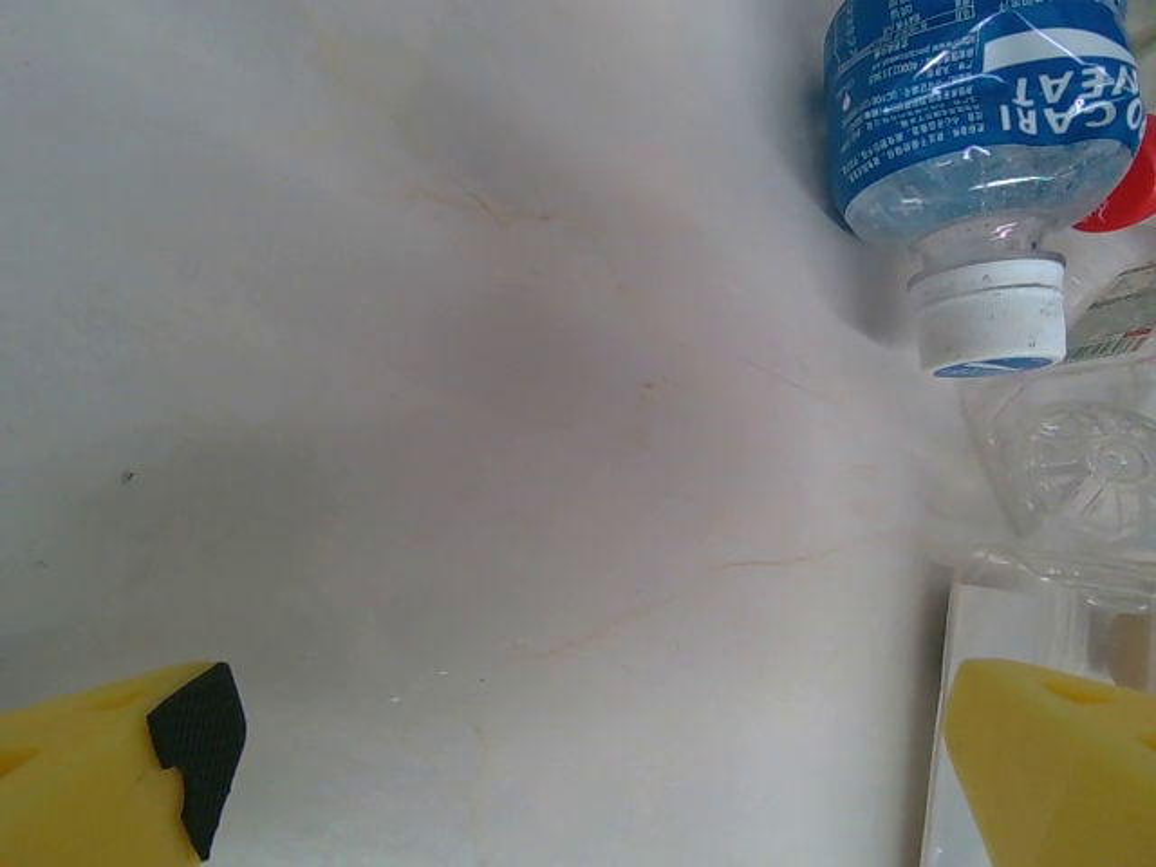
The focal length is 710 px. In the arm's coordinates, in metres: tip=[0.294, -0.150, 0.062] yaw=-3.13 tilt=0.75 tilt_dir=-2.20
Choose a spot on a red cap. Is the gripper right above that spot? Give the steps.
Red cap: pixel (1129, 206)
Where the gripper would land: (473, 648)
Offset right in the image ≈ 0.169 m
Offset up in the image ≈ 0.105 m
Image right, in the arm's axes = (cos(yaw), sin(yaw)) = (cos(-3.13), sin(-3.13)) = (-1.000, -0.012)
Image up, in the arm's axes = (-sin(yaw), cos(yaw)) = (0.012, -1.000)
Move = offset right × image right + offset up × image up = 0.169 × (-1.000, -0.012) + 0.105 × (0.012, -1.000) = (-0.168, -0.107) m
Goal = tip + move = (0.294, -0.150) + (-0.168, -0.107) = (0.126, -0.257) m
Distance to move = √((-0.168)² + (-0.107)²) = 0.199 m
Lined up (within 0.02 m)? 0.199 ≥ 0.02, so no
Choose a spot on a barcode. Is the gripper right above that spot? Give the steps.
Barcode: pixel (1117, 344)
Where the gripper would land: (473, 648)
Offset right in the image ≈ 0.160 m
Offset up in the image ≈ 0.067 m
Image right, in the arm's axes = (cos(yaw), sin(yaw)) = (cos(-3.13), sin(-3.13)) = (-1.000, -0.012)
Image up, in the arm's axes = (-sin(yaw), cos(yaw)) = (0.012, -1.000)
Move = offset right × image right + offset up × image up = 0.160 × (-1.000, -0.012) + 0.067 × (0.012, -1.000) = (-0.159, -0.069) m
Goal = tip + move = (0.294, -0.150) + (-0.159, -0.069) = (0.135, -0.219) m
Distance to move = √((-0.159)² + (-0.069)²) = 0.173 m
Lined up (within 0.02 m)? 0.173 ≥ 0.02, so no
